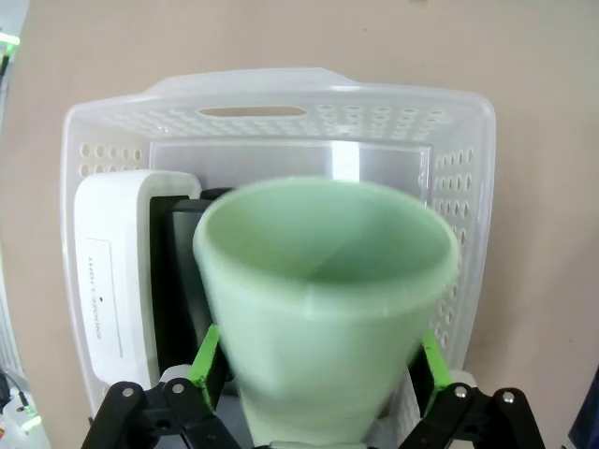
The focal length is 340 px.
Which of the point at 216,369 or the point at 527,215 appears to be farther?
the point at 527,215

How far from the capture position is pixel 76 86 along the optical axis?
0.261m

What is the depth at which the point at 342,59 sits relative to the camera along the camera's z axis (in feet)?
0.616

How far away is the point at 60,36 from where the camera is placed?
0.265m

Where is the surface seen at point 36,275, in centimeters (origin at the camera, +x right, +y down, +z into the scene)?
(-29.6, 4.6, 31.3)

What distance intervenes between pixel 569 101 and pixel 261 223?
19.5 cm

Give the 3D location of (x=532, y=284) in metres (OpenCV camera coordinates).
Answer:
(0.142, 0.030, 0.168)

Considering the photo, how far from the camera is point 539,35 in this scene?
14.5 cm

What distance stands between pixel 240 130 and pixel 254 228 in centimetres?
10.0

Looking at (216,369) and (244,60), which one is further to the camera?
(244,60)

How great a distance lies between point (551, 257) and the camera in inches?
6.39

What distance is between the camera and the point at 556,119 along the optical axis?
0.151m

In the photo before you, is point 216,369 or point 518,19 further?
point 518,19

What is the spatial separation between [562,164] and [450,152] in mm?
80

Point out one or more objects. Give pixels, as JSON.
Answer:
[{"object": "cup", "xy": [322, 300]}]

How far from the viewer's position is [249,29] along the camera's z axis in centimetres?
20.3

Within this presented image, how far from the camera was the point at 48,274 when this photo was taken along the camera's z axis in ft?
1.001

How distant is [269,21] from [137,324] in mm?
202
